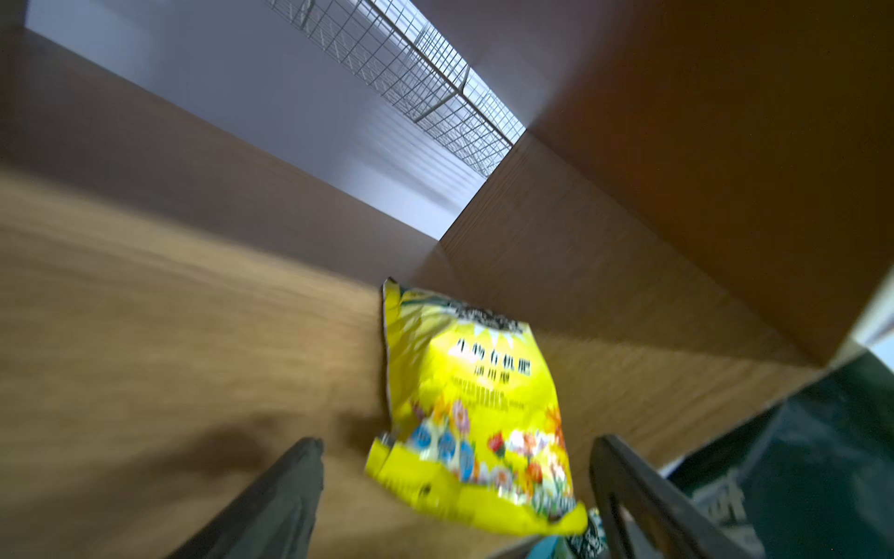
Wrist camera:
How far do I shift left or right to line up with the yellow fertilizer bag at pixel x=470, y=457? 0.8 centimeters right
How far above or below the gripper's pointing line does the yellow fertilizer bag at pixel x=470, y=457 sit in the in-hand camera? 2.2 centimeters down
